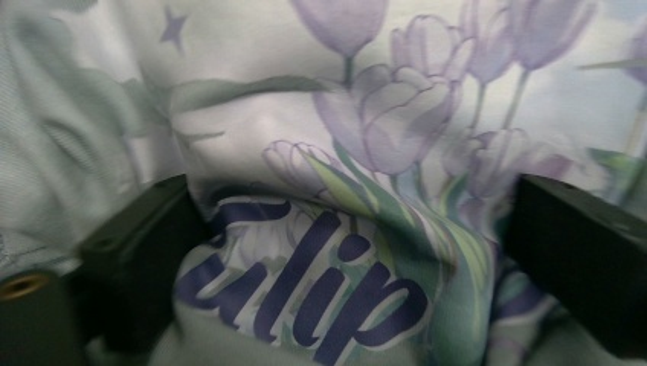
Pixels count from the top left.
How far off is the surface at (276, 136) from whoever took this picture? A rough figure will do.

I'd estimate 8 cm.

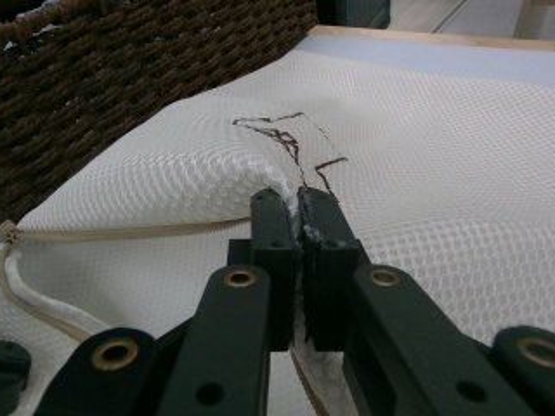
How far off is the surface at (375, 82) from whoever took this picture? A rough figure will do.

I'd estimate 29 cm.

